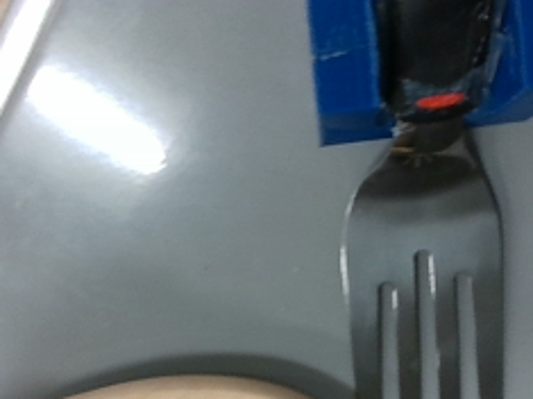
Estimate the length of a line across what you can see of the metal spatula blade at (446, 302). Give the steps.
Actual size ≈ 4.2 cm
Endpoints: (349, 307), (501, 300)
Size in pixels = sqrt((501 - 349)^2 + (307 - 300)^2) = 152 px
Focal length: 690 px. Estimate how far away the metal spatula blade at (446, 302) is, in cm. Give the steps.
Distance = focal length * actual size / size in pixels = 690 * 4.2 / 152 = 19.1 cm
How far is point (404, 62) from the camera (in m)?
0.135
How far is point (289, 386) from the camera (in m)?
0.201
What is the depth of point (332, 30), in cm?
12.6
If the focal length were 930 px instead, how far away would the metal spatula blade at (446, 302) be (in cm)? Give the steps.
Distance = focal length * actual size / size in pixels = 930 * 4.2 / 152 = 25.7 cm
